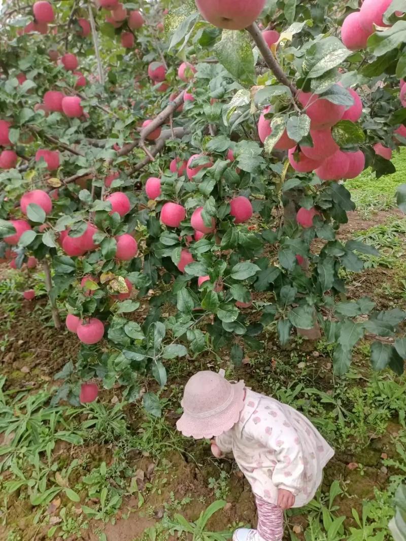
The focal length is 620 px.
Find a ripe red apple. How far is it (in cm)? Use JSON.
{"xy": [320, 110], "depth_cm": 109.9}
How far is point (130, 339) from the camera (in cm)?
158.1
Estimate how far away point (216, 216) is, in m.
1.539
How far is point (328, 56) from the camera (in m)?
1.063
